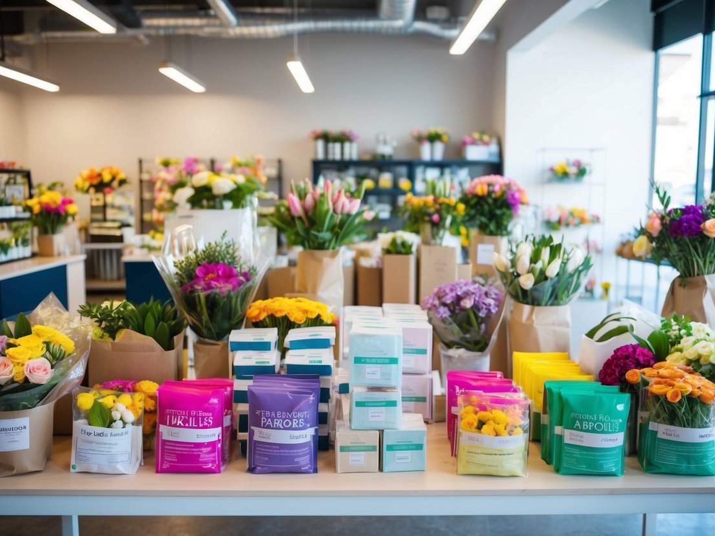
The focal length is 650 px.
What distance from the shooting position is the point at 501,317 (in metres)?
2.29

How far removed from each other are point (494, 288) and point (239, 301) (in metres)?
0.93

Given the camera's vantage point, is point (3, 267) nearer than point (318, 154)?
Yes

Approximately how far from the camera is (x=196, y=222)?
12.0 feet

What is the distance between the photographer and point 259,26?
24.9 feet

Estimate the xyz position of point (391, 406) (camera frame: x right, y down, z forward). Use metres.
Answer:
(0.09, 0.36, 1.68)

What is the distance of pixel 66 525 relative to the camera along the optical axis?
5.49 feet

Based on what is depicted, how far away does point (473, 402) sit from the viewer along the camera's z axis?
5.50ft

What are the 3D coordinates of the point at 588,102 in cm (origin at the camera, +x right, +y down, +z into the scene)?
(266, -190, 750)

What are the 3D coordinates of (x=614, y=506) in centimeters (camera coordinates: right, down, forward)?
(65, 60, 165)

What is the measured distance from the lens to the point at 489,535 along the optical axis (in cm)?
261

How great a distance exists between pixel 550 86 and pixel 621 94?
81 centimetres

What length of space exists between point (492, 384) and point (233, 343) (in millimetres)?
748

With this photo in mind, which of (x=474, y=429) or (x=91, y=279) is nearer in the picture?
(x=474, y=429)

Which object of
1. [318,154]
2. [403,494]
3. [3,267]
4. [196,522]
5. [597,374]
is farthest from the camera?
[318,154]

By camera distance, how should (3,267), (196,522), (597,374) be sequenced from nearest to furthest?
(597,374) < (196,522) < (3,267)

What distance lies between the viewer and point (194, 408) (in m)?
1.65

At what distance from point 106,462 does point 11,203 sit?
19.1 ft

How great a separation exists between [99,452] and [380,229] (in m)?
7.14

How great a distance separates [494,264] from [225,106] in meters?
7.18

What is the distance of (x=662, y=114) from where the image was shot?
24.2 feet

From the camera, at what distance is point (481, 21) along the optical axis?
4.19 m

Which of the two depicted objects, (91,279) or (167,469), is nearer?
(167,469)
